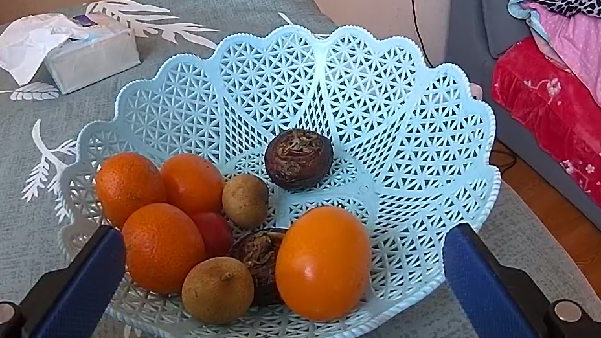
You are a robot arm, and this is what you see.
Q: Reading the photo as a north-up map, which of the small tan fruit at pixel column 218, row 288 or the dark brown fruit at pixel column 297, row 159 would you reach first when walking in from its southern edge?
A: the small tan fruit
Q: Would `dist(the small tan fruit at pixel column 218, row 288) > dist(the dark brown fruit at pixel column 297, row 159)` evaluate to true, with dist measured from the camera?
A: no
